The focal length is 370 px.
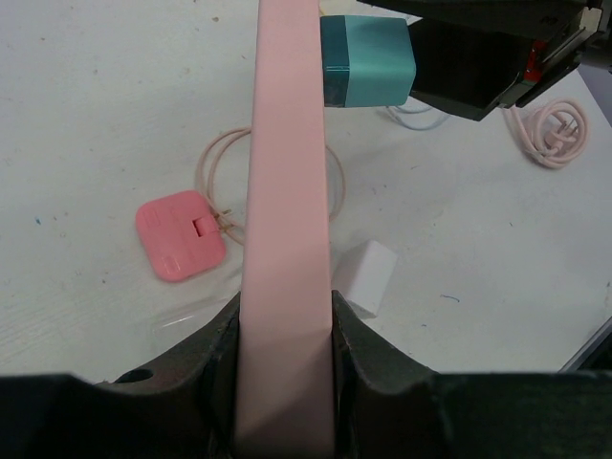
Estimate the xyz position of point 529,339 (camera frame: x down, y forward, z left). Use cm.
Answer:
(11.7, 40.3, -23.7)

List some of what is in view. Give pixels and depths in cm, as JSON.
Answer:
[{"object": "pink square adapter", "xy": [180, 234], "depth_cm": 28.6}, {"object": "white charger", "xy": [368, 277], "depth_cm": 29.2}, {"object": "pink power strip", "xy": [288, 172], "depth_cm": 12.5}]

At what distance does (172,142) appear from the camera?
31.8 centimetres

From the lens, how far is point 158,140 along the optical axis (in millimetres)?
314

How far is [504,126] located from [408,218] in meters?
0.215

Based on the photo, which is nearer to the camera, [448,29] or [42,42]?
[448,29]

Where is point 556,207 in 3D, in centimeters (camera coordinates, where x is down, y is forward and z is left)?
(-3.3, 47.6, -31.5)

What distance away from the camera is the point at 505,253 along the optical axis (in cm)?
42.3

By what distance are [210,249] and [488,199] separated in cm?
32.4

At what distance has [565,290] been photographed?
0.443 m

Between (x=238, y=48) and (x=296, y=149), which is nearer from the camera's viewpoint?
(x=296, y=149)

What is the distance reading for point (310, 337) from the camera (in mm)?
104

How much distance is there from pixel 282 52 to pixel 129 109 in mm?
221

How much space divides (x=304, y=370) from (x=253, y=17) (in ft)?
1.275

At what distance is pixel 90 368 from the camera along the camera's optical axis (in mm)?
255

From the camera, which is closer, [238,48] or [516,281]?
[238,48]

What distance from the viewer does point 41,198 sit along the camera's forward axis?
0.892 feet

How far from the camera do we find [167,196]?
0.290 meters
